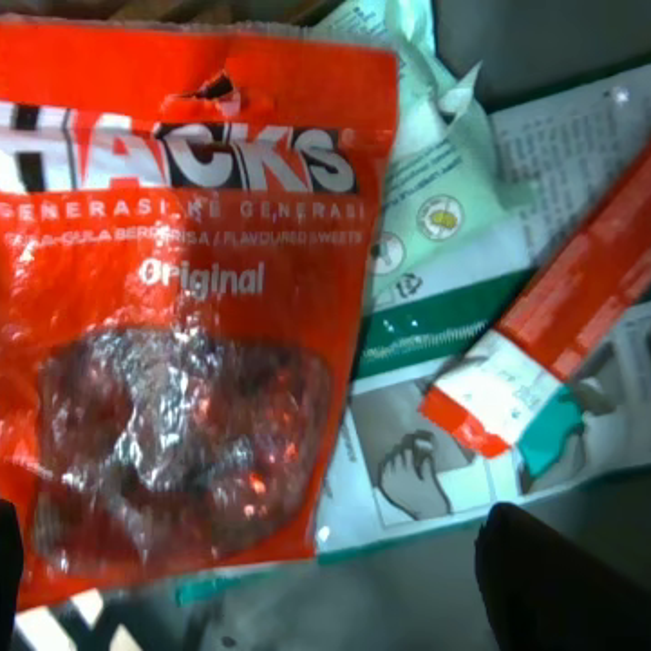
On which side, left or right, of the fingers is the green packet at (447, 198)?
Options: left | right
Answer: right
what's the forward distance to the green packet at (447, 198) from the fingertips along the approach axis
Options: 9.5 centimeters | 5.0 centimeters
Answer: 9.5 centimeters
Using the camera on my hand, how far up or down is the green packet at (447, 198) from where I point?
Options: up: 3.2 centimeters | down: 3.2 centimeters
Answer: up: 3.2 centimeters
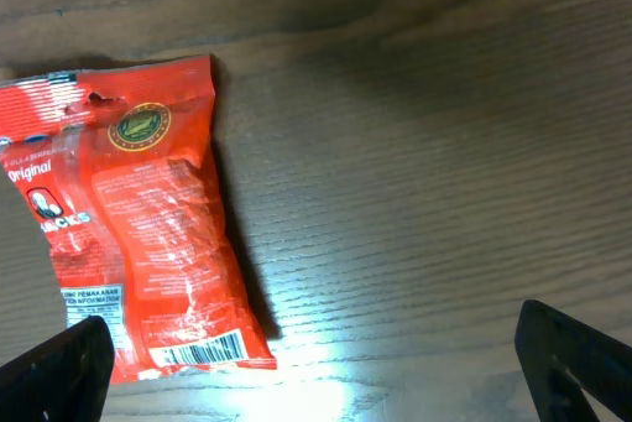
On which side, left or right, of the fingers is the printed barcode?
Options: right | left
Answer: left
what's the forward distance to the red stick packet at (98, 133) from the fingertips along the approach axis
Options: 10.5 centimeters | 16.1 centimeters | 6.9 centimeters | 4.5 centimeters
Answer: 10.5 centimeters
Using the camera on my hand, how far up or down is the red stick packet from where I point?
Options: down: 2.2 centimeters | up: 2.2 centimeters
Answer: up: 2.2 centimeters
